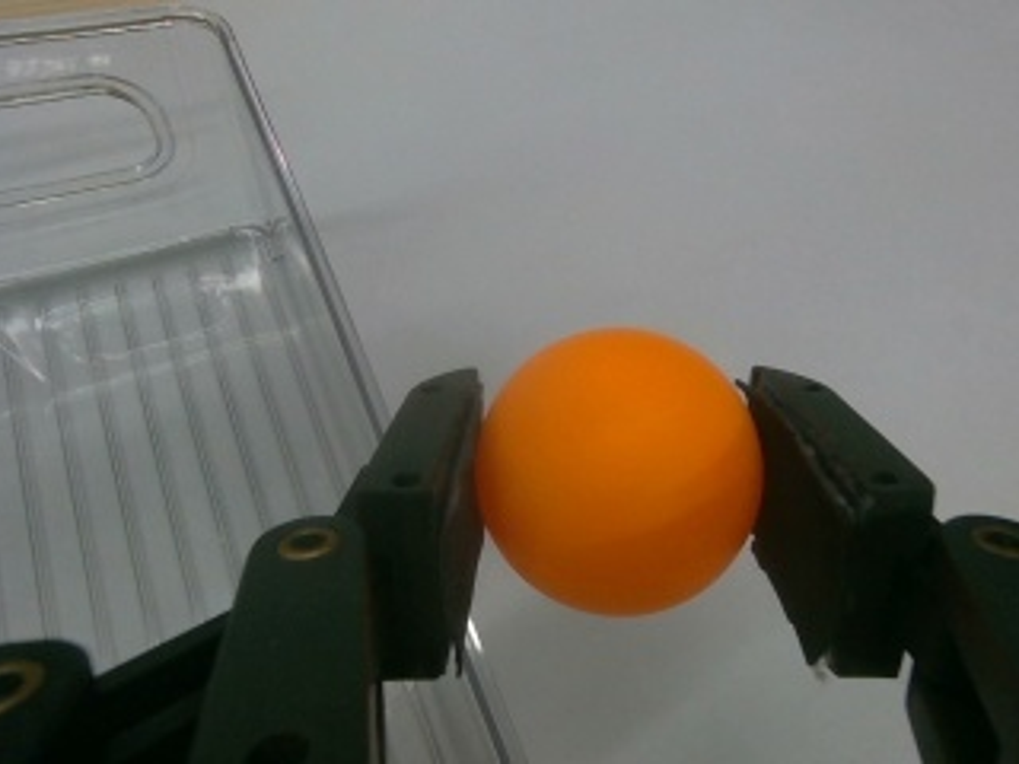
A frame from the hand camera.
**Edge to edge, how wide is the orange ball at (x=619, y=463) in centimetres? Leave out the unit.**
3.5

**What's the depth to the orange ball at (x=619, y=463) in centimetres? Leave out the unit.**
7.9

